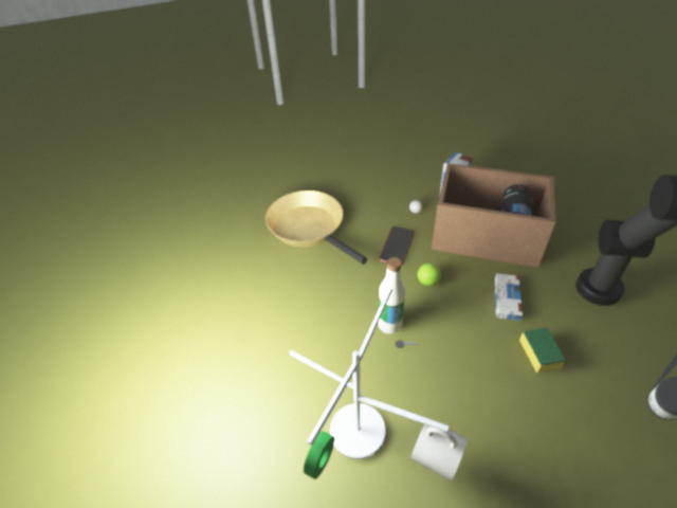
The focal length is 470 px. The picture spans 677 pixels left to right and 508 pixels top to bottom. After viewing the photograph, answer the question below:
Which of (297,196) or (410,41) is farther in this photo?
(410,41)

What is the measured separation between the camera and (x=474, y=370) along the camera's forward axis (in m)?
1.118

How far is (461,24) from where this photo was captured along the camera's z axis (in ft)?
8.492

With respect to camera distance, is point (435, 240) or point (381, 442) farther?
point (435, 240)

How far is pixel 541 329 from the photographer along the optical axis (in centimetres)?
114.6

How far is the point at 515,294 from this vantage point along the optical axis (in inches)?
48.91

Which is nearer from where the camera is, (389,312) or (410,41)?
(389,312)

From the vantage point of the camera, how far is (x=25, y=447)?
1.033m

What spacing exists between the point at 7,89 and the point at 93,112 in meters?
0.571

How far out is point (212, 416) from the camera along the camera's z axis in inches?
41.93

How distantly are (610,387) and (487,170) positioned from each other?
65.3cm

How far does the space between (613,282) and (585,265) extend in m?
0.144

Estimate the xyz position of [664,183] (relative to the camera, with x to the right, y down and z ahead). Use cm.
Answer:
(61.3, -13.2, 89.0)

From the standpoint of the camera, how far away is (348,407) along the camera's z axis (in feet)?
3.448

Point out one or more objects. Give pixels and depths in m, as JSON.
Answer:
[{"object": "bottle", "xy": [396, 301], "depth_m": 1.108}, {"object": "sponge", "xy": [542, 349], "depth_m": 1.107}, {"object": "mug", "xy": [439, 451], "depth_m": 0.858}, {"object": "pan", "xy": [308, 220], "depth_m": 1.509}]

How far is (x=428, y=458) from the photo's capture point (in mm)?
863

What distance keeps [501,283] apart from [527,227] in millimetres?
162

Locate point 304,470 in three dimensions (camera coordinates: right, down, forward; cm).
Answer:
(-5.3, 33.4, 73.1)
